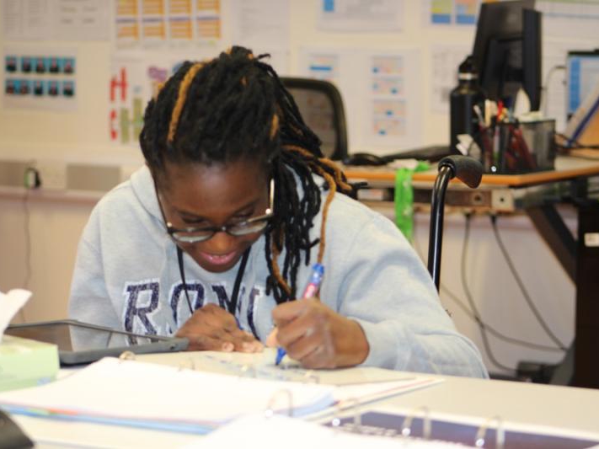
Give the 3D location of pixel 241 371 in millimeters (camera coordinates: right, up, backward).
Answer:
(-67, -170, -1307)

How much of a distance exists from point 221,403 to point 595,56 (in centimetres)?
267

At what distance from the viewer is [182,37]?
14.0ft

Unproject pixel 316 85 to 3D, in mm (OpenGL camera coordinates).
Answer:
(50, 416, -3369)

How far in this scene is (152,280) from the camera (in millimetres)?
1736

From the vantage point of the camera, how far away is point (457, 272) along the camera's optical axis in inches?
154

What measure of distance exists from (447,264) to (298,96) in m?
0.91

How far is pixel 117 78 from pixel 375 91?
1074 mm

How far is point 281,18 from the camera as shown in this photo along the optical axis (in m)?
4.05

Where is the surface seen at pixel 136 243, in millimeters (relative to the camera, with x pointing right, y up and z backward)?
(-254, -29, -1754)

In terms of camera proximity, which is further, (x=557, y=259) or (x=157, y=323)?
(x=557, y=259)

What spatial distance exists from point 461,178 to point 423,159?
1483mm

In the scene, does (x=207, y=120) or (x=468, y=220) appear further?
(x=468, y=220)

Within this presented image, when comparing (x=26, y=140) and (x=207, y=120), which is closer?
(x=207, y=120)

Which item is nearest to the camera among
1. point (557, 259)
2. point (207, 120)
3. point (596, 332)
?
point (207, 120)

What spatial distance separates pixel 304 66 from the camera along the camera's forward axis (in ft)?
13.2

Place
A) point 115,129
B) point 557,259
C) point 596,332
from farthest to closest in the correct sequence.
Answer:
point 115,129, point 557,259, point 596,332

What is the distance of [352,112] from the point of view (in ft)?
13.2

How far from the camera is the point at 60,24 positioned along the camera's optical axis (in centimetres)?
451

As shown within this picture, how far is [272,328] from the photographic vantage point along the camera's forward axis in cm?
164

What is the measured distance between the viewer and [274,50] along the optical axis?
4063 millimetres

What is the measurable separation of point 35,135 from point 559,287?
7.14 feet

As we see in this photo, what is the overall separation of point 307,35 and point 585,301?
155cm
